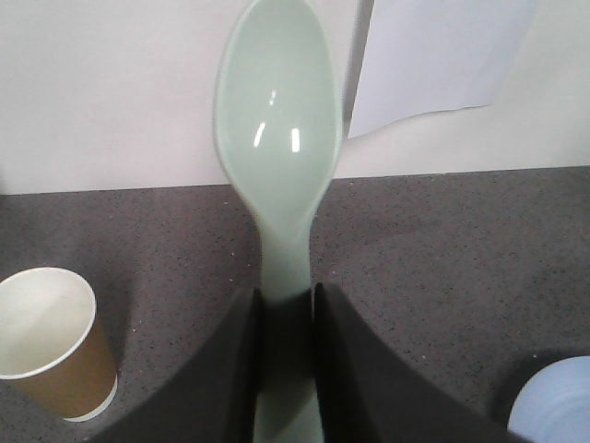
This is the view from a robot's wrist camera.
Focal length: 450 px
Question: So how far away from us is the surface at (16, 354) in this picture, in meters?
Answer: 0.351 m

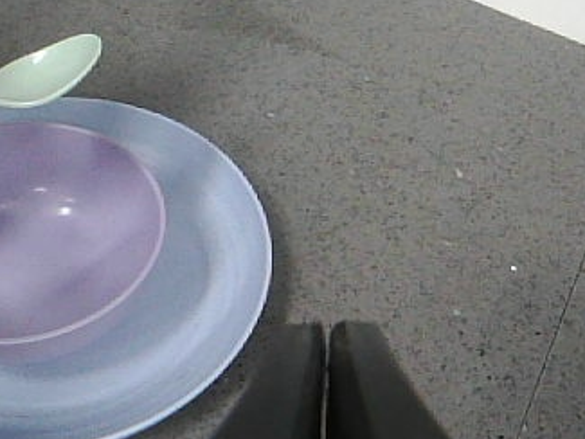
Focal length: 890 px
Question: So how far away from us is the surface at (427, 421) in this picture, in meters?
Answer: 0.092 m

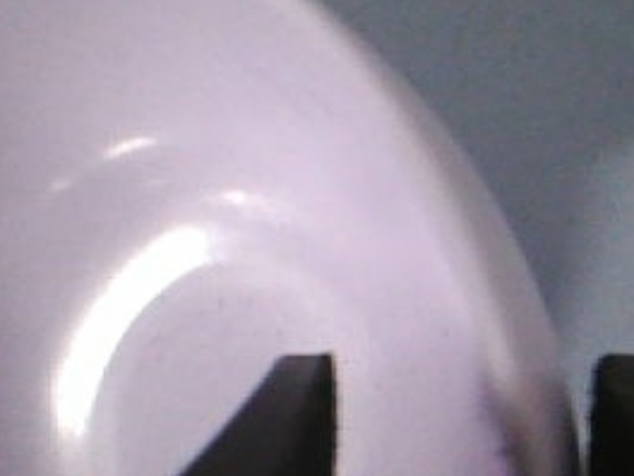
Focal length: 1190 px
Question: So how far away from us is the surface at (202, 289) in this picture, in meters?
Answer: 0.177 m

